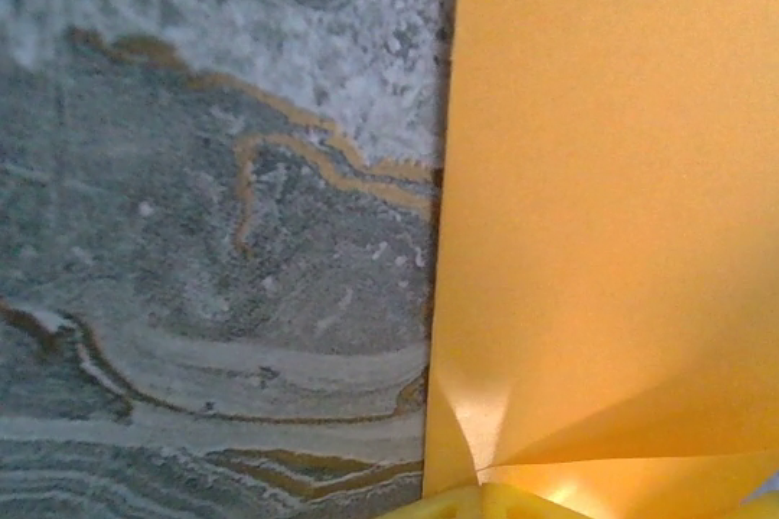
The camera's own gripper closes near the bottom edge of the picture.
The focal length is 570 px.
Q1. From the wrist camera view, is the orange sheet @ (648, 216) on the gripper's left side?
A1. no

Q2. Approach-axis distance from fingertips to the orange sheet @ (648, 216), please. A rough figure will do. Write numbers in words.
A2. fifteen millimetres

Q3. vertical offset of the orange sheet @ (648, 216) from the tool axis in the end effector's frame? A rough figure will do. Write numbers in words.
A3. forty-seven millimetres up

